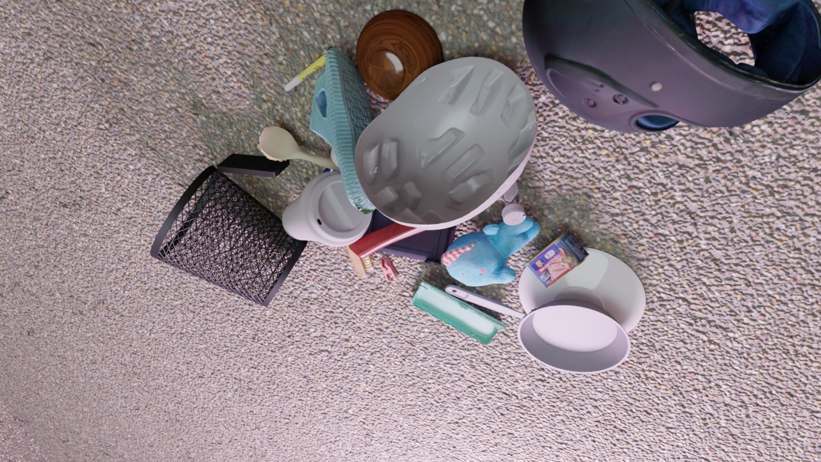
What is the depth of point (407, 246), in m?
1.044
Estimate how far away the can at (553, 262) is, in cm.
103.1
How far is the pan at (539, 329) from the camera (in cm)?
108.4
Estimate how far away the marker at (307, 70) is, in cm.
102.2
